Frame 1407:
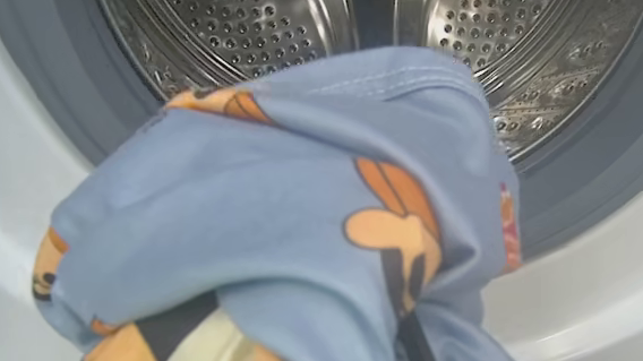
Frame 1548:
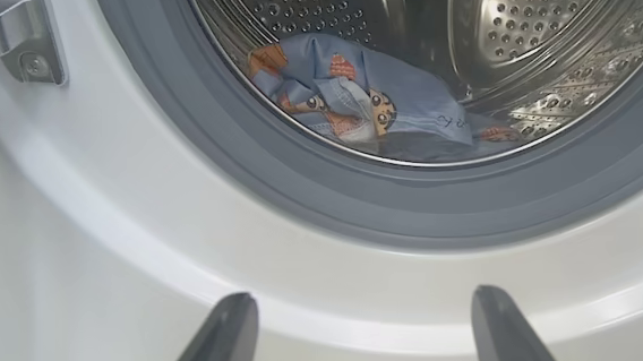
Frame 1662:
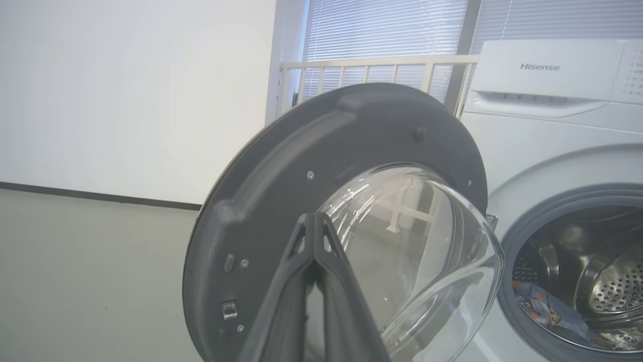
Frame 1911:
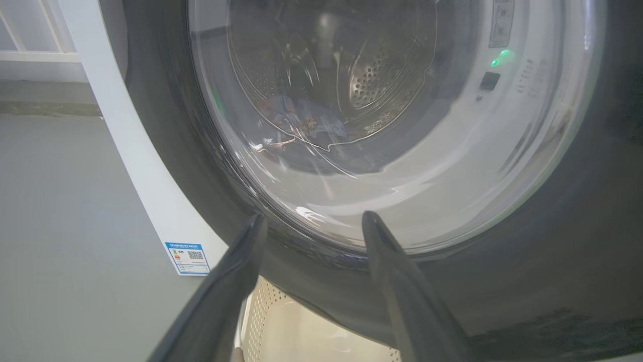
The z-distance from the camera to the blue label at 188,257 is 472 millimetres.
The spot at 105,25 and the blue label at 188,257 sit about 395 millimetres from each other.
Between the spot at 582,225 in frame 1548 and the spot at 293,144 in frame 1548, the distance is 181 millimetres.
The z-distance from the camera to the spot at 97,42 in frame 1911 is 246 millimetres.
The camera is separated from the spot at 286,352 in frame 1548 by 364 millimetres.
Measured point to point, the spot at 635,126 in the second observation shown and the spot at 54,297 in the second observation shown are 358 millimetres apart.
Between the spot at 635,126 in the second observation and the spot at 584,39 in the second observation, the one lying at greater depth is the spot at 584,39 in the second observation.
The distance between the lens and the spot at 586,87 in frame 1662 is 342 millimetres.
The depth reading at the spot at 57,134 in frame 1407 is 256 millimetres.
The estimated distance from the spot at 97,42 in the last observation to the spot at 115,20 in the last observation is 55 millimetres.
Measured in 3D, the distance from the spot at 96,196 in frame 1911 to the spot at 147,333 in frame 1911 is 466 millimetres.
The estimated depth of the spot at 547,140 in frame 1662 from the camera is 382 millimetres.
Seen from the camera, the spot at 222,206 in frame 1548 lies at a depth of 319 millimetres.
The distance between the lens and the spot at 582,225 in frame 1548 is 312 millimetres.
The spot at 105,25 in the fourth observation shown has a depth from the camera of 230 millimetres.
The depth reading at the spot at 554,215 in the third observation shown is 392 millimetres.
